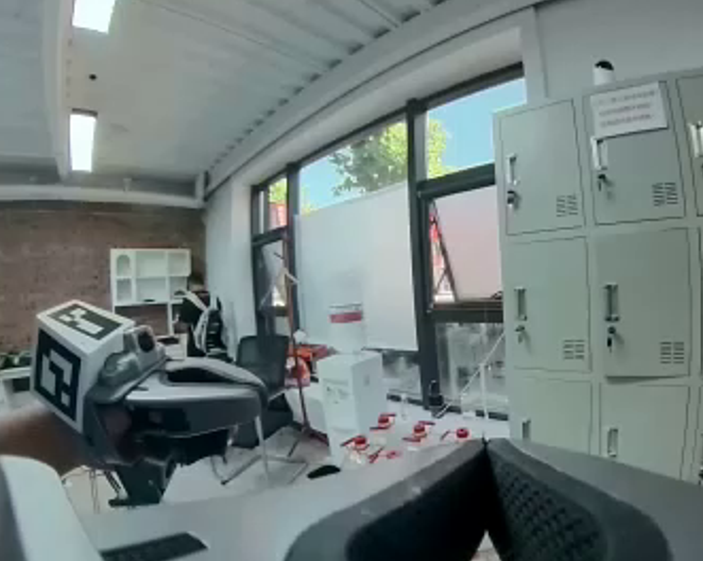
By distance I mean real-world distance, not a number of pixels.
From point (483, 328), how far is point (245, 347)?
about 182 centimeters

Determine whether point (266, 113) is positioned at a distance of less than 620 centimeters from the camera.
yes

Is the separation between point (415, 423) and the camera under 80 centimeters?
no

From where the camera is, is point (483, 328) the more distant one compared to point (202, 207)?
no

